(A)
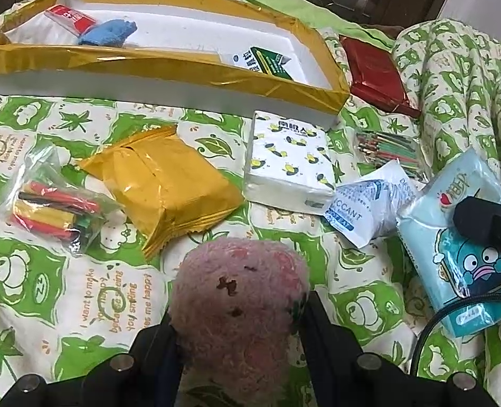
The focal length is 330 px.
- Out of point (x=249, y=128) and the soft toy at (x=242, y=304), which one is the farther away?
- Point (x=249, y=128)
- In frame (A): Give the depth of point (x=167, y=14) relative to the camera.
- 0.331 m
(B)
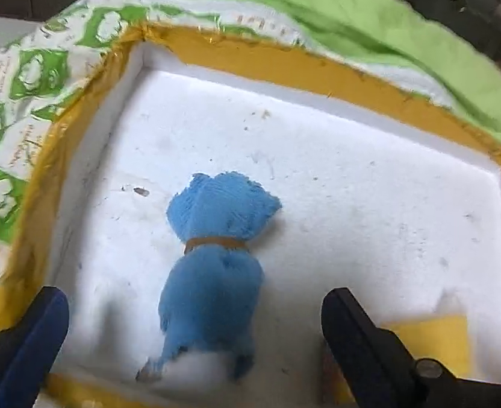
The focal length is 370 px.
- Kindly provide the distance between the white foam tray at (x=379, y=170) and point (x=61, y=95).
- 0.207 m
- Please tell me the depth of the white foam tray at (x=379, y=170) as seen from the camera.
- 0.226 m
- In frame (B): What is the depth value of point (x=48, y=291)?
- 0.099 m
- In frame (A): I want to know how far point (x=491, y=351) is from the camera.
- 0.149 m
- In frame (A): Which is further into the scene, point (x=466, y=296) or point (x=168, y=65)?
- Point (x=168, y=65)
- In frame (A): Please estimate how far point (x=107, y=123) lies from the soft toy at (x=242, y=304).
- 0.166 m
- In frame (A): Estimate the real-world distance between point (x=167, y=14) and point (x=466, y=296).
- 0.394 m
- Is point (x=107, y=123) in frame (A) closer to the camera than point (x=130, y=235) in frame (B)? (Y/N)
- N
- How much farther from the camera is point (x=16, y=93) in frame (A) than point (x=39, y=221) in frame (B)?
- 0.074 m
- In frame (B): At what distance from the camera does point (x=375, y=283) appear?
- 0.186 m
